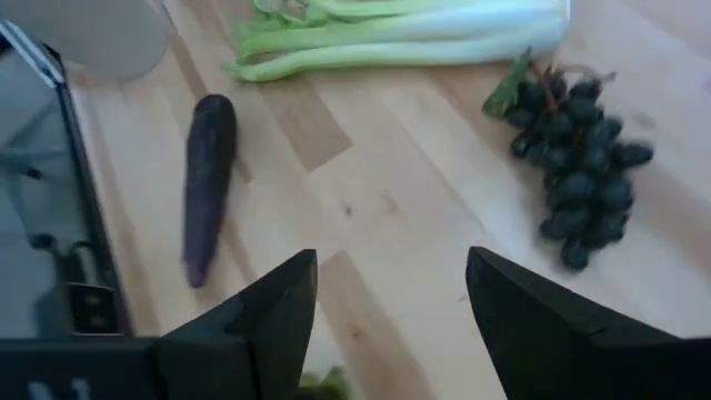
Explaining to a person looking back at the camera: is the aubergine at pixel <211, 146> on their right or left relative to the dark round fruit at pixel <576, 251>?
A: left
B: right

B

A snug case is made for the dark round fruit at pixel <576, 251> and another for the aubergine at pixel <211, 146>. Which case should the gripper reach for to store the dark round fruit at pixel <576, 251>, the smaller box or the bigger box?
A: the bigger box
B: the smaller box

B

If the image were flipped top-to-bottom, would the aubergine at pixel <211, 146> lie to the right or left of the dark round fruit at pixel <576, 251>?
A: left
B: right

A

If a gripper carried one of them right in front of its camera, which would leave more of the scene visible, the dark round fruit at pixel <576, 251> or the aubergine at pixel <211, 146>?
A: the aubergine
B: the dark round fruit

B

